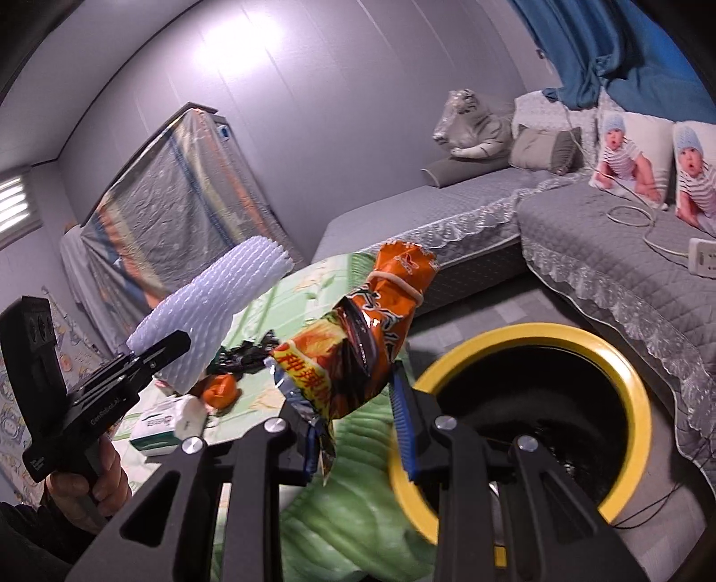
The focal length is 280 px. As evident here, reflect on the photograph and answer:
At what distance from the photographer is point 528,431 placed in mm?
336

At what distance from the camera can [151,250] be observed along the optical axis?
1451mm

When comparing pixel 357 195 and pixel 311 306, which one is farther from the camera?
pixel 357 195

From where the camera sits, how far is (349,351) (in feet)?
0.351

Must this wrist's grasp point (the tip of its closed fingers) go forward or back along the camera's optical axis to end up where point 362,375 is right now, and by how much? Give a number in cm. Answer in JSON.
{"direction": "back", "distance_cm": 2.2}

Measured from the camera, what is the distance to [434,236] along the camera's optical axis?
1.026 metres

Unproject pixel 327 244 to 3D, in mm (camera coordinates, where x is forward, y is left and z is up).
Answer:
(1411, 159, 316)

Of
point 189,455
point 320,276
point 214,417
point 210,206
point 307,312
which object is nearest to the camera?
point 189,455

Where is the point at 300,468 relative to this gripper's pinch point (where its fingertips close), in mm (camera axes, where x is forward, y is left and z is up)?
(-64, 17, -9)

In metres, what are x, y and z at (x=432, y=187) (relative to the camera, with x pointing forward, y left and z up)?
(1.649, -0.492, 0.772)

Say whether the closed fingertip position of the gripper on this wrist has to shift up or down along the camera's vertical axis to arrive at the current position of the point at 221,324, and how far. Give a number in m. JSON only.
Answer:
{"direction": "up", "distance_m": 0.022}

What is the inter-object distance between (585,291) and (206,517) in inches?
36.18

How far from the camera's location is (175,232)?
4.633 feet

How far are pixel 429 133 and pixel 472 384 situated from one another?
1902mm

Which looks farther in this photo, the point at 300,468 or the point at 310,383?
the point at 310,383

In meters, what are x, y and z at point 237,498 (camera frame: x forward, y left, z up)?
(0.048, 0.028, -0.045)

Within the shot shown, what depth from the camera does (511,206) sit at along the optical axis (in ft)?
3.117

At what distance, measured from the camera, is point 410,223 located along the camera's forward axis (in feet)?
3.791

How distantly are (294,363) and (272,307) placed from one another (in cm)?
57.2

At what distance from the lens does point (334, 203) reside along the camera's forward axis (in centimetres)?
188.9

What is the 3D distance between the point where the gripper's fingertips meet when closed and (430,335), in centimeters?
110.0

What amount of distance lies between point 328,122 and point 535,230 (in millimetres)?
1521

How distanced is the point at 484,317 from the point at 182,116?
1.948m

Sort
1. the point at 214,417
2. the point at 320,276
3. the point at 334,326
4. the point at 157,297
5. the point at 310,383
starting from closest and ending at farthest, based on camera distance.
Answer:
the point at 310,383 < the point at 334,326 < the point at 214,417 < the point at 320,276 < the point at 157,297

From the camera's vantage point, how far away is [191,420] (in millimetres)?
334

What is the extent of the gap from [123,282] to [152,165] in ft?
3.078

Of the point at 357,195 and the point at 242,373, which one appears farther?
the point at 357,195
